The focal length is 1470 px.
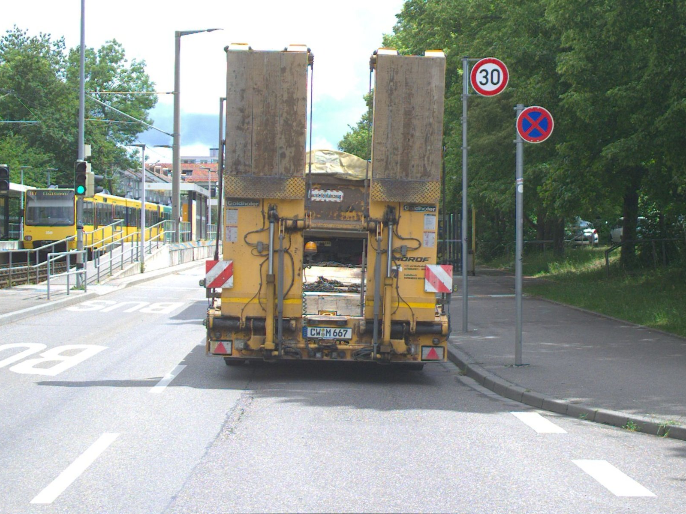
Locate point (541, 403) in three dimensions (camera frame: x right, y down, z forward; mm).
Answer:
(1855, 1362, 13772)

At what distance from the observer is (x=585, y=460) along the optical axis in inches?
415

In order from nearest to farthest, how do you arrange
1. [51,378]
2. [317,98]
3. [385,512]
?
[385,512]
[317,98]
[51,378]

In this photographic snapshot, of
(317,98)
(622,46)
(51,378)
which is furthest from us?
(622,46)

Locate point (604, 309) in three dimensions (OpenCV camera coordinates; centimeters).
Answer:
(508, 102, 2859)

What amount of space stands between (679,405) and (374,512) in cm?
574

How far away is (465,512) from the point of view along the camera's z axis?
8.45m

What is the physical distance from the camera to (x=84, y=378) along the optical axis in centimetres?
1557

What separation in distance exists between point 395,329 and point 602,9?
5575 millimetres

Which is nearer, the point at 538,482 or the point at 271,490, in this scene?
the point at 271,490

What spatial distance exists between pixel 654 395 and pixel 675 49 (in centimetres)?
931

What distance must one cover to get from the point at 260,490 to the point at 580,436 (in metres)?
3.88

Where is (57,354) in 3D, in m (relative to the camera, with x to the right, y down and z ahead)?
(-3.53, 1.19, 18.15)

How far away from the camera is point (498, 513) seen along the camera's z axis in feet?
27.3

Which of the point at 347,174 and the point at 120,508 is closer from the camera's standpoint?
the point at 120,508

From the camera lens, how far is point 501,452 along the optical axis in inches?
428

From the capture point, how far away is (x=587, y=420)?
12.7 m

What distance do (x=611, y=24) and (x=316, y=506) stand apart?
35.9ft

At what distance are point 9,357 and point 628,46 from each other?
891 centimetres

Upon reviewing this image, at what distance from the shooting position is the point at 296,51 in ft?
46.5

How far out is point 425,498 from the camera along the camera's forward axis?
887cm

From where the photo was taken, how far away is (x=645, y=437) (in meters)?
11.9

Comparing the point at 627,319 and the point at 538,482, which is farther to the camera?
the point at 627,319
